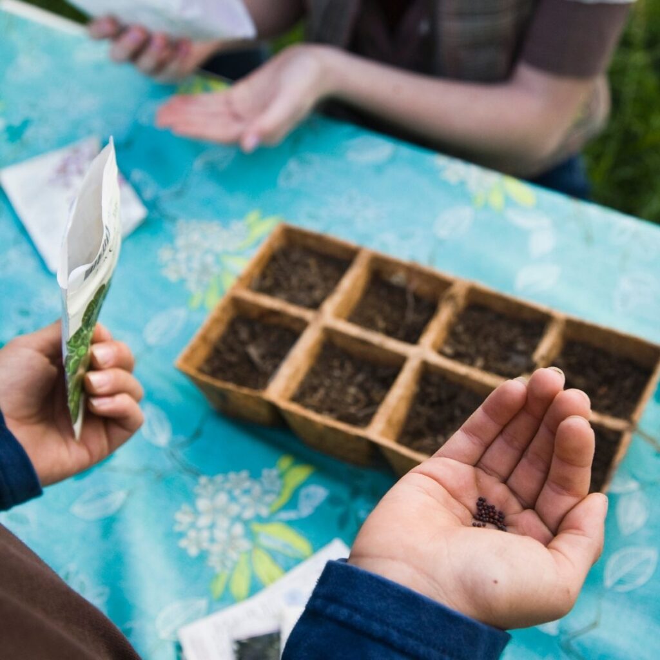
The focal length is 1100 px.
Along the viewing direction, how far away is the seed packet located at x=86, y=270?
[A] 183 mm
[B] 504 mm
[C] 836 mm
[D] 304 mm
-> B
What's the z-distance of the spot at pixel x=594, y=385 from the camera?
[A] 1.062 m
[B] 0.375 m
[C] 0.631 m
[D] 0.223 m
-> C
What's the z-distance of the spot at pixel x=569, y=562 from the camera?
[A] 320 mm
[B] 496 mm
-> B
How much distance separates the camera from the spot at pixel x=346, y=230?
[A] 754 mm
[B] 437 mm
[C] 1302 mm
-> A
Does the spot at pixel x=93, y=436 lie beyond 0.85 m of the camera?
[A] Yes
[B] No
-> B
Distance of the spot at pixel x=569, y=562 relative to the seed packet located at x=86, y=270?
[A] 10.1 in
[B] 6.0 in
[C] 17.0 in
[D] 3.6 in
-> A
